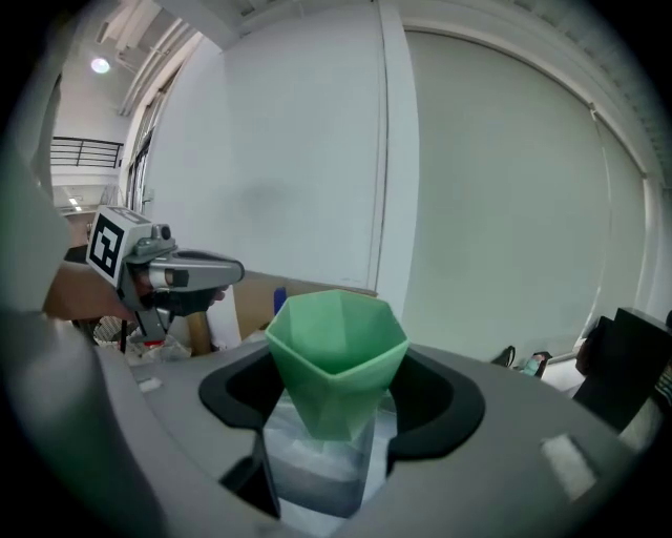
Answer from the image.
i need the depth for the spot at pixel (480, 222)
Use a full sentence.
Looking through the camera, the spot at pixel (480, 222) is about 0.549 m away.

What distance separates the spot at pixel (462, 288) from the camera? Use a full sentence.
Measured from the camera, the spot at pixel (462, 288) is 0.628 m away.

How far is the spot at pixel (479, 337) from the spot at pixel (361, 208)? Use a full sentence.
Measured point to point, the spot at pixel (479, 337) and the spot at pixel (361, 208) are 0.908 m apart.

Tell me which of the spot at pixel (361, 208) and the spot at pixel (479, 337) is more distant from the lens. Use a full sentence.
Comparing how far the spot at pixel (361, 208) and the spot at pixel (479, 337) are from the camera, the farther is the spot at pixel (479, 337).

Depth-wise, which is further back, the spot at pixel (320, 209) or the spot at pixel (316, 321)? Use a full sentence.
Of the pair the spot at pixel (320, 209) and the spot at pixel (316, 321), the one farther out is the spot at pixel (320, 209).

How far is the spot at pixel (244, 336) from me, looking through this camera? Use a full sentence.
From where the picture was taken, the spot at pixel (244, 336) is about 0.711 m away.

